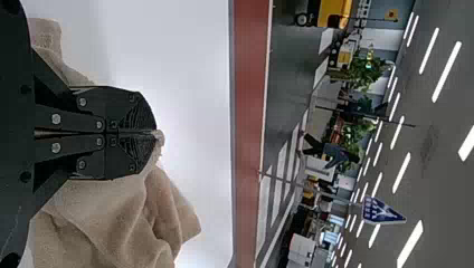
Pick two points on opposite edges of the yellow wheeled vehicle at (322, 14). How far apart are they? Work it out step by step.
True span ≈ 74.5 cm
Edges: (297, 14), (350, 14)
Span in pixels = 350 - 297 = 53 px
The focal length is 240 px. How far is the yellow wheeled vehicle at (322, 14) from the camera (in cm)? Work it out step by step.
Distance = focal length · true span / span in pixels = 240 · 74.5 / 53 = 337.4 cm
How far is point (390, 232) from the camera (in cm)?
571.2
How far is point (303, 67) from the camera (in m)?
5.121
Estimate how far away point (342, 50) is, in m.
7.979
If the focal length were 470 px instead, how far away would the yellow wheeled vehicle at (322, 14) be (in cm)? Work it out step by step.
Distance = focal length · true span / span in pixels = 470 · 74.5 / 53 = 660.7 cm
